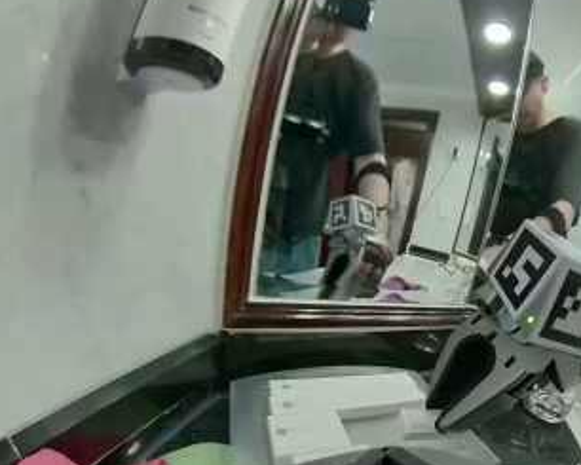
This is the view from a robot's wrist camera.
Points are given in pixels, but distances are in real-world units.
1. Between point (553,418) and point (187,386), how far is it? Answer in a sentence.
I'd say 21.5 in.
2. By how much does the camera's distance to point (259,61) exceed its distance to point (555,245)? Tell me briefly.
Something like 6.2 in.
3. From where this photo was taken, how far away is point (340,234)? Answer in a sentence.
That's 14.0 in.
4. So how far away from us is point (289,52) in this picture? Answer in a sentence.
I'd estimate 12.0 in.
5. Estimate how far from the lens point (187,386) is. Tell me briefly.
Estimated at 11.6 in.
